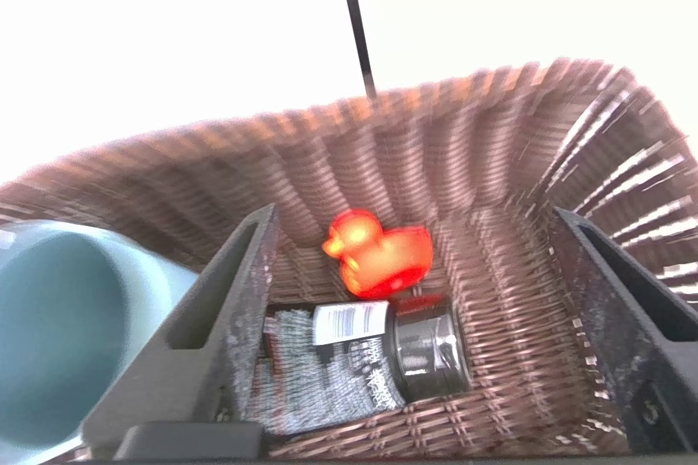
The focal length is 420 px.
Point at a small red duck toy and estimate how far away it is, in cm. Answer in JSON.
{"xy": [386, 257], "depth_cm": 23.2}
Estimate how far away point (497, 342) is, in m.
0.241
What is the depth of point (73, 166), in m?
0.186
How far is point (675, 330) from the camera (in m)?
0.082
